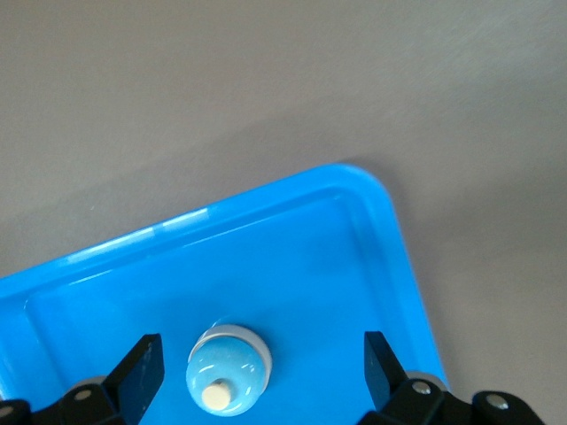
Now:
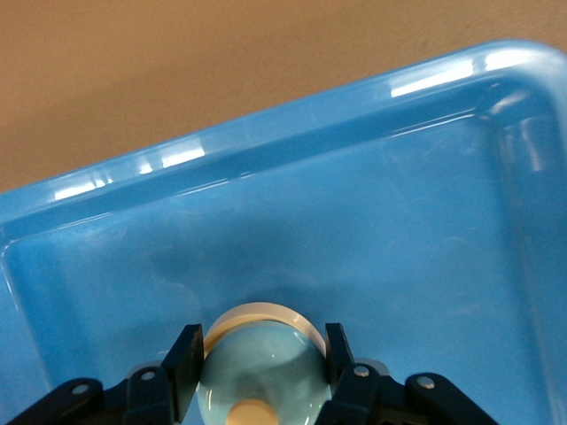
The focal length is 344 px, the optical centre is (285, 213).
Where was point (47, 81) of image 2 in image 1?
[44, 183]
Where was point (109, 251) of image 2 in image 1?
[100, 298]
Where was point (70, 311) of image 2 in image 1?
[76, 342]
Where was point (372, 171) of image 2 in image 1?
[271, 233]
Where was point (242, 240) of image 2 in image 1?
[191, 284]
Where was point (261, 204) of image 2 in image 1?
[201, 259]
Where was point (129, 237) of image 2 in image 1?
[113, 288]
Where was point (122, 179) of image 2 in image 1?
[103, 257]
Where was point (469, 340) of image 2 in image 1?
[349, 339]
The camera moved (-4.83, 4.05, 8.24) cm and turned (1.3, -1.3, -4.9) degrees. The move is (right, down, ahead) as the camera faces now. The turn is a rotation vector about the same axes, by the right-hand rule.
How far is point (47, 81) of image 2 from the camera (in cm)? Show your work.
Same point in image 1: (44, 183)
Lens distortion: small
With the camera's turn undone = (44, 183) rotated by (-1.3, 1.3, 4.9) degrees = (59, 171)
Parallax in y = 171 - 81 = 90 px
Pixels from centre = 171 - 213 = -42 px
Depth = (focal length * move down - pixels from centre * move ahead) / parallax = (344 * 4.05 - (-42) * 8.24) / 90 = (1393.2 - (-346.08)) / 90 = 1739.28 / 90 = 19.3 cm
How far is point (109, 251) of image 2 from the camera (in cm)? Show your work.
Same point in image 1: (100, 298)
Lens distortion: small
With the camera's turn undone = (100, 298) rotated by (-1.3, 1.3, 4.9) degrees = (102, 290)
Parallax in y = 290 - 251 = 39 px
Pixels from centre = 290 - 213 = 77 px
Depth = (focal length * move down - pixels from centre * move ahead) / parallax = (344 * 4.05 - 77 * 8.24) / 39 = (1393.2 - 634.48) / 39 = 758.72 / 39 = 19.5 cm
